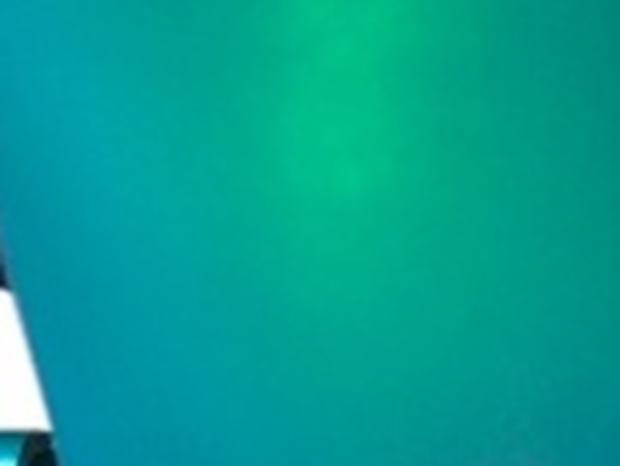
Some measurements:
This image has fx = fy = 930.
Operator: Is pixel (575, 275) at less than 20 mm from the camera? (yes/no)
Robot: No.
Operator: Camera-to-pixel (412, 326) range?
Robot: 44 mm.
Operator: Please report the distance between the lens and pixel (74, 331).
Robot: 50 mm.
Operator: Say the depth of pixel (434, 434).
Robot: 47 mm.
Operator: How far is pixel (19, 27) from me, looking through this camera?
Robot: 40 mm.
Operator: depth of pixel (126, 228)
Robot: 44 mm.
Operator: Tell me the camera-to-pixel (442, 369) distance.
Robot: 45 mm.
